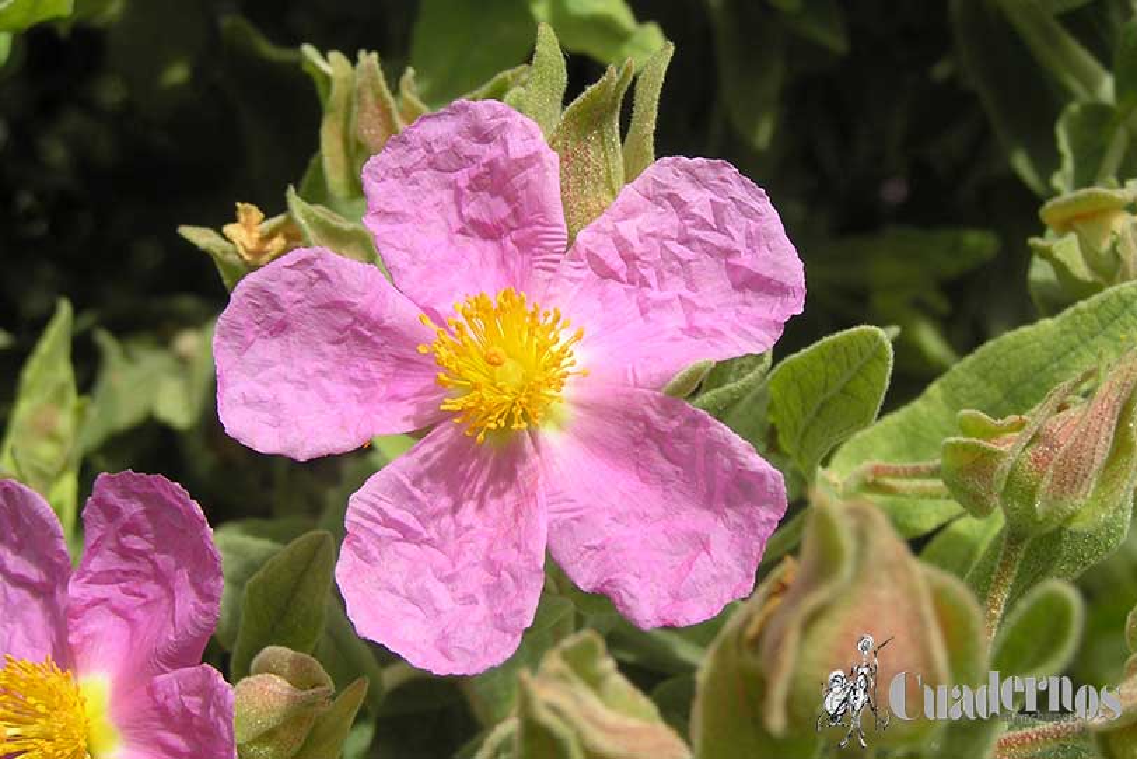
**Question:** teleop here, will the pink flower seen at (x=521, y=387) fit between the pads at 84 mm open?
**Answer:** yes

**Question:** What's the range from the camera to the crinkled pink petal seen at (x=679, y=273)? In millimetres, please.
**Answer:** ~194 mm

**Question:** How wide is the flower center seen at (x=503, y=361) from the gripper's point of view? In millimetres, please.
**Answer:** ~13 mm

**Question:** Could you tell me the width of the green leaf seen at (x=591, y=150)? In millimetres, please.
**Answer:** ~6 mm

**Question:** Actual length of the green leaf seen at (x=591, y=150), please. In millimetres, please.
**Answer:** ~15 mm

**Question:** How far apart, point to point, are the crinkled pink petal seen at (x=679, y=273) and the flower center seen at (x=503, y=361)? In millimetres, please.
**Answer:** ~18 mm

